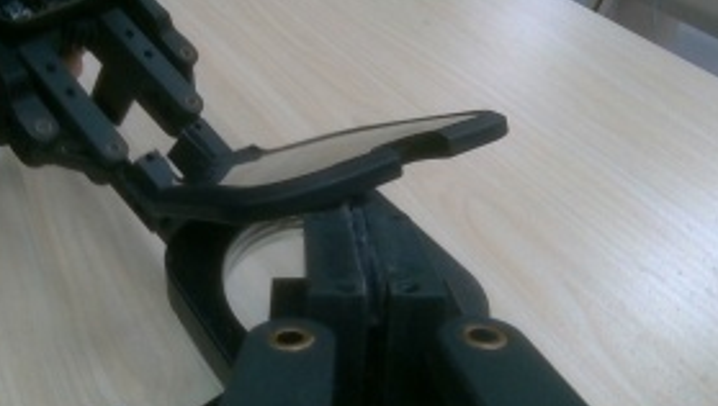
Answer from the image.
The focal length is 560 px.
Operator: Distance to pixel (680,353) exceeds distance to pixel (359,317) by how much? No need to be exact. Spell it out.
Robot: Twenty centimetres.
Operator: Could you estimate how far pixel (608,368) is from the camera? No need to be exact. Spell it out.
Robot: Twenty-six centimetres.
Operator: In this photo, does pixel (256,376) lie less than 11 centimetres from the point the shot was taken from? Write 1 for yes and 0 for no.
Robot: 1
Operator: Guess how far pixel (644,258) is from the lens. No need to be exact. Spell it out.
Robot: Thirty-two centimetres.
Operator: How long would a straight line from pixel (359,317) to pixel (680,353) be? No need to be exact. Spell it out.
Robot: Twenty-five centimetres.
